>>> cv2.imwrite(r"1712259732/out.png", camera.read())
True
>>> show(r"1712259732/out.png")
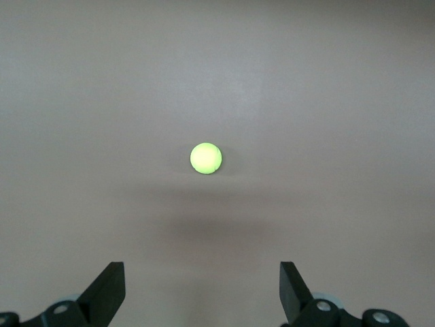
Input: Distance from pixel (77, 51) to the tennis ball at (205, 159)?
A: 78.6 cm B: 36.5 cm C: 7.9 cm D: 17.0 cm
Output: B
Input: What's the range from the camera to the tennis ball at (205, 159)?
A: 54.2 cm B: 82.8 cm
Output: A
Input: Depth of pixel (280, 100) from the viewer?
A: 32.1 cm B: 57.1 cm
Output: B
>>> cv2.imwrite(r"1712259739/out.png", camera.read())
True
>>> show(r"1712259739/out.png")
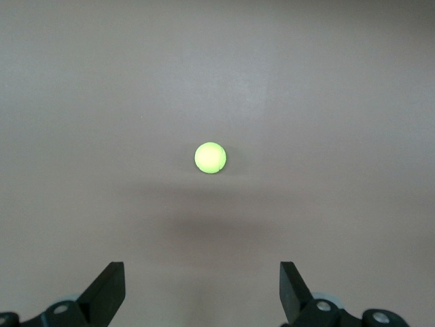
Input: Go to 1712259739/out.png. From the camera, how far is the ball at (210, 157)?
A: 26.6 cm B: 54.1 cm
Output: B
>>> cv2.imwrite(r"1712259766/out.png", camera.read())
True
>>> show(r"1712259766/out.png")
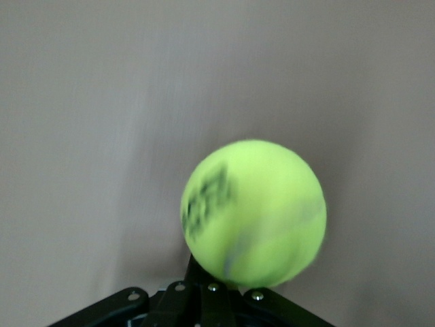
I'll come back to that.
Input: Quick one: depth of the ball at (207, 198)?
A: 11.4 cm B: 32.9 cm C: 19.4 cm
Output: A
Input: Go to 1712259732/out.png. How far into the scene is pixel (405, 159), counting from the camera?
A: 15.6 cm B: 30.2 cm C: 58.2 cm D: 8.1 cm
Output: C
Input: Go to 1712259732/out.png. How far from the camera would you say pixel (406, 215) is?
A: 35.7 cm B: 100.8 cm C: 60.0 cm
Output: C
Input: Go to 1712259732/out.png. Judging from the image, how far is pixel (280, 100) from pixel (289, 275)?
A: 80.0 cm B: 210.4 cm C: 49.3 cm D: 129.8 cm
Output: C
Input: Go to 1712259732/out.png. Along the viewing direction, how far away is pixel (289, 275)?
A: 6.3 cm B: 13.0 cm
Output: B
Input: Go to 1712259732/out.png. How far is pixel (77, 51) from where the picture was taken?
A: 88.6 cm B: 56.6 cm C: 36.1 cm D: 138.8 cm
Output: B
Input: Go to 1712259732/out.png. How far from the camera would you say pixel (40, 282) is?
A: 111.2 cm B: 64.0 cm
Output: B
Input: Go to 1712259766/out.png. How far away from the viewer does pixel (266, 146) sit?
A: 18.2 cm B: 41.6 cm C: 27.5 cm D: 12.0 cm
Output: D
